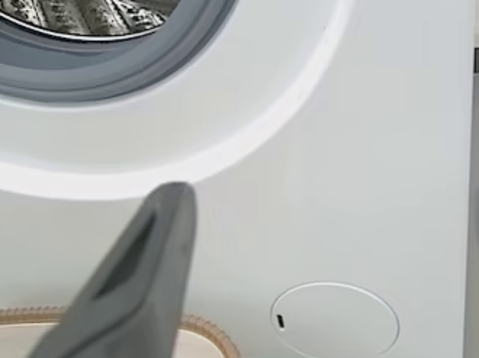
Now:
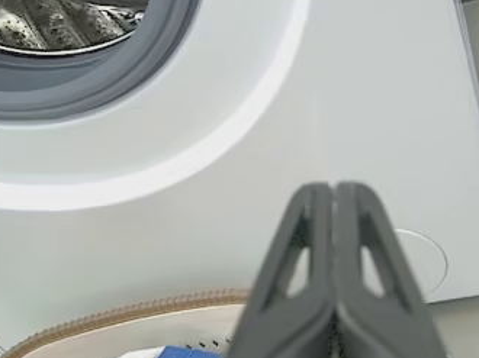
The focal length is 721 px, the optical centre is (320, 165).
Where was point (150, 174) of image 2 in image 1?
[127, 178]
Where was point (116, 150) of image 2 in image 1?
[100, 146]
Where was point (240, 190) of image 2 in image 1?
[215, 214]
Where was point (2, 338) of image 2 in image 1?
out of view
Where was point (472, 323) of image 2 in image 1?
out of view
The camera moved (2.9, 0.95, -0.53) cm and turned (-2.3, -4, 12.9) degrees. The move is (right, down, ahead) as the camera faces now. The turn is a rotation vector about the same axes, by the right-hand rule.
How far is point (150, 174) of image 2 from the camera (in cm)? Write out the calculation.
In image 1: (127, 178)
Lens distortion: small
Without the rotation = (127, 178) rotated by (2.3, 4, -12.9) degrees = (184, 186)
Shift in x = 184 − 150 = 34 px
Pixels from centre = 184 − 320 = -136 px
Depth = (focal length × move right − pixels from centre × move ahead) / shift = (721 × 2.9 − (-136) × (-0.53)) / 34 = (2090.9 − 72.08) / 34 = 2018.82 / 34 = 59.4 cm
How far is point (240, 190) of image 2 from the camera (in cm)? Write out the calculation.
In image 1: (215, 214)
Lens distortion: small
Without the rotation = (215, 214) rotated by (2.3, 4, -12.9) degrees = (276, 201)
Shift in x = 276 − 240 = 36 px
Pixels from centre = 276 − 320 = -44 px
Depth = (focal length × move right − pixels from centre × move ahead) / shift = (721 × 2.9 − (-44) × (-0.53)) / 36 = (2090.9 − 23.32) / 36 = 2067.58 / 36 = 57.4 cm
